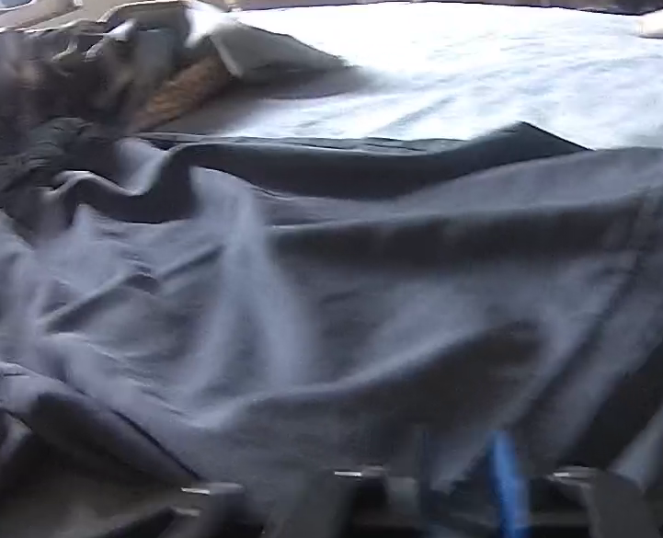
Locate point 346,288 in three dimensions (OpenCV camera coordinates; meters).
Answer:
(0.006, 0.007, 0.262)

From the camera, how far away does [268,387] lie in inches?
8.45

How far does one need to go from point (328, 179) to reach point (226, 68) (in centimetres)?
38.4

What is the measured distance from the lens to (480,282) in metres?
0.25

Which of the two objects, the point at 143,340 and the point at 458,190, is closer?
the point at 143,340

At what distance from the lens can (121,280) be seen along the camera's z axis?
0.30 metres

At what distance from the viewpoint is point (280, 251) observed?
0.954 ft

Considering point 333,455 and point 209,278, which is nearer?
point 333,455

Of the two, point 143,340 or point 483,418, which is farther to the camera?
point 143,340

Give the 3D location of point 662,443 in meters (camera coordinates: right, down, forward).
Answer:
(0.094, 0.051, 0.175)

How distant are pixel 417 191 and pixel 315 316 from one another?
11.7cm

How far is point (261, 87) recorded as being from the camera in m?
0.69

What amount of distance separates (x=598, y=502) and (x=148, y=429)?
0.486 feet

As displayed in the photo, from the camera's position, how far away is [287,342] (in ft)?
0.78

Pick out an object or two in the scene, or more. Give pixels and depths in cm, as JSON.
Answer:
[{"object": "dark grey garment", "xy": [307, 286], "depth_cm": 26.6}]

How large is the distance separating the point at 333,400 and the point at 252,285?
9.4cm

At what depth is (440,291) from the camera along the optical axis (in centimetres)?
24.7

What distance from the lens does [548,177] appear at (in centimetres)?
30.4
